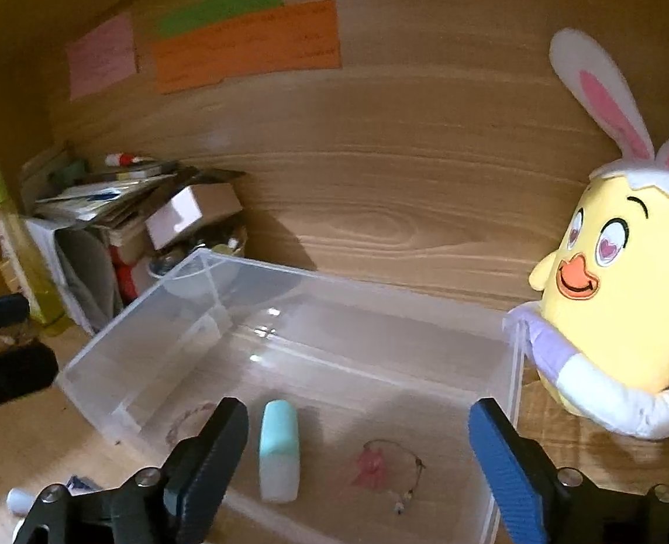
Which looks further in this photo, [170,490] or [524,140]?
[524,140]

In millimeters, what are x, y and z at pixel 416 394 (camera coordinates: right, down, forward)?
(59, 88, 245)

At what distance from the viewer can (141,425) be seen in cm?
23.2

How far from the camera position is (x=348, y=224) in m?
0.349

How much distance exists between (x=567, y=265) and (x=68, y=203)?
0.445 m

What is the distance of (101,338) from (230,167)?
21.8cm

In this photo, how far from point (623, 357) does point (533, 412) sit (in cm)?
9.4

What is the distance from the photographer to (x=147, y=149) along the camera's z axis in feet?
1.229

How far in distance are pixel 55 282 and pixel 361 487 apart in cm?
38.1

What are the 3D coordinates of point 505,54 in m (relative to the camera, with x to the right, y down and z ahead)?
(0.126, -0.172, 0.218)

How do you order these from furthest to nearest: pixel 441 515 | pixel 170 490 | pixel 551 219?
pixel 551 219, pixel 441 515, pixel 170 490

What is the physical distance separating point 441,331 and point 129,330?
221 millimetres

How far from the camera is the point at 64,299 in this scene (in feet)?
1.073

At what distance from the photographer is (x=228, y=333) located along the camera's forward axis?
317 millimetres

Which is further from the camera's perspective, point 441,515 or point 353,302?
point 353,302

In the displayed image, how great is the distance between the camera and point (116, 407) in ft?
0.713

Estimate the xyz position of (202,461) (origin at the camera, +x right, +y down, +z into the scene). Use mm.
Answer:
(-33, 44, 74)

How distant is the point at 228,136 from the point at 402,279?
0.753ft

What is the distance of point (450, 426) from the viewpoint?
22.0cm

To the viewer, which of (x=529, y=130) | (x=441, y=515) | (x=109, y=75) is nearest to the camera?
(x=441, y=515)

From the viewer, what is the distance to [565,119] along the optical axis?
0.738ft

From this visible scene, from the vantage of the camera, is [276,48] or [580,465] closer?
[580,465]

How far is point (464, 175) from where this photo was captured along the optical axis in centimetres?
28.5
